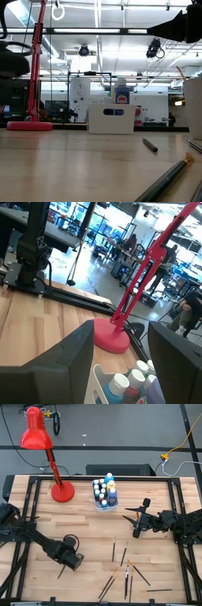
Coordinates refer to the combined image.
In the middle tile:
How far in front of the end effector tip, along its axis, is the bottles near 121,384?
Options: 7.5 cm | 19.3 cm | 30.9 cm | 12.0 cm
12.0 cm

